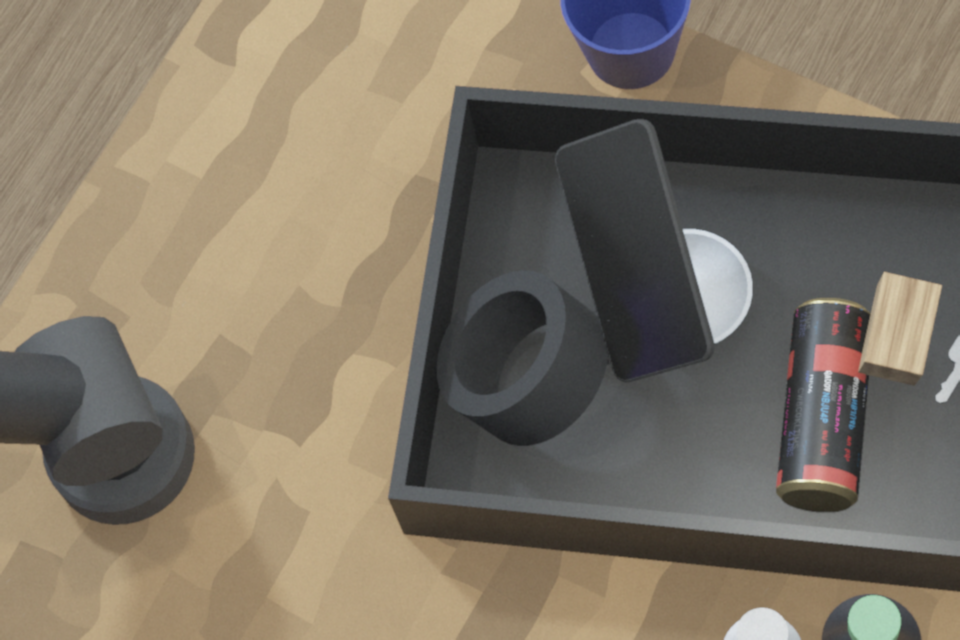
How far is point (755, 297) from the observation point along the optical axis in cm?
167.9

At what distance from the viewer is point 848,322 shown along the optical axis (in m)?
1.61

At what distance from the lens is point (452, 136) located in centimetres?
167.2

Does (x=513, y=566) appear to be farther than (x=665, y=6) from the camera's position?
No

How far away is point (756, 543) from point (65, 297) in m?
0.53

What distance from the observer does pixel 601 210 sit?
160.1 cm

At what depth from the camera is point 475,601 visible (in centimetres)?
162.0

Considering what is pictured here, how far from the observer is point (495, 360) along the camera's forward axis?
166.4cm

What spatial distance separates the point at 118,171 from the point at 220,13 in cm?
14.4

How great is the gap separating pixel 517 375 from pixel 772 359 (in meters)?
0.17

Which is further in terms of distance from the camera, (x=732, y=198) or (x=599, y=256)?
(x=732, y=198)

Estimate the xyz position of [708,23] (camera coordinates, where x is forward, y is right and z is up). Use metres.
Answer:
(2.804, 0.261, 0.338)

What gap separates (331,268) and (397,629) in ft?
0.88

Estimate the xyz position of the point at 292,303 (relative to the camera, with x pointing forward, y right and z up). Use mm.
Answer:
(1719, -131, 12)

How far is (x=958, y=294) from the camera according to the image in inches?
65.52

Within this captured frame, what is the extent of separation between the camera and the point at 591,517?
1555 mm

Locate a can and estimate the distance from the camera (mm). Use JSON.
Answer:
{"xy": [824, 407], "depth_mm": 1587}

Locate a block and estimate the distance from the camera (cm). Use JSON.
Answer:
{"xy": [900, 329], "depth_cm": 156.9}
